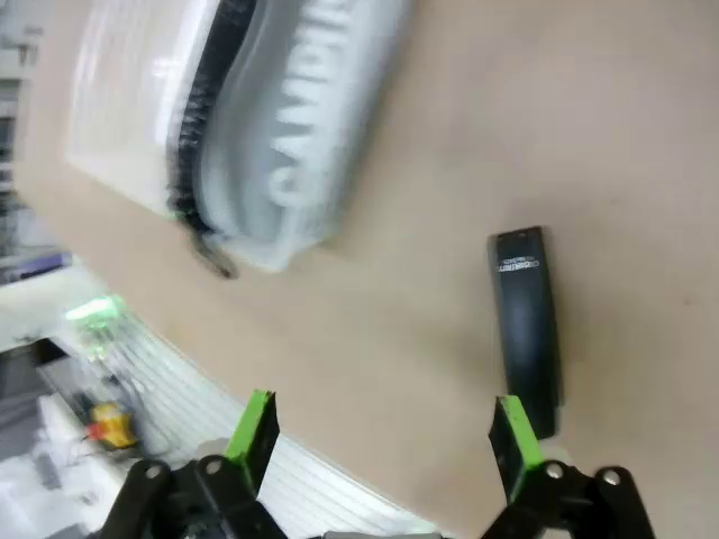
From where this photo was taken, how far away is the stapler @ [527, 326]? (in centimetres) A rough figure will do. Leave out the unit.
20
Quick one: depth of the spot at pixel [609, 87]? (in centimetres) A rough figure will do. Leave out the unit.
19
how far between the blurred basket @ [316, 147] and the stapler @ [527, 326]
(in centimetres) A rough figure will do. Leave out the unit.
15
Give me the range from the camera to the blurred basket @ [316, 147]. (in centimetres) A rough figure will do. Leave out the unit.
22
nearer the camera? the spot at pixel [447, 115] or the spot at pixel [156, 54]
spot at pixel [447, 115]
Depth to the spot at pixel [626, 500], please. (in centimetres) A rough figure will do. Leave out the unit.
7
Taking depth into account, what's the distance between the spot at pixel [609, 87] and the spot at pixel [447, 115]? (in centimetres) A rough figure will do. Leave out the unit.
10
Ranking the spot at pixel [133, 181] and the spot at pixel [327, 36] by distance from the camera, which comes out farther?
spot at pixel [133, 181]
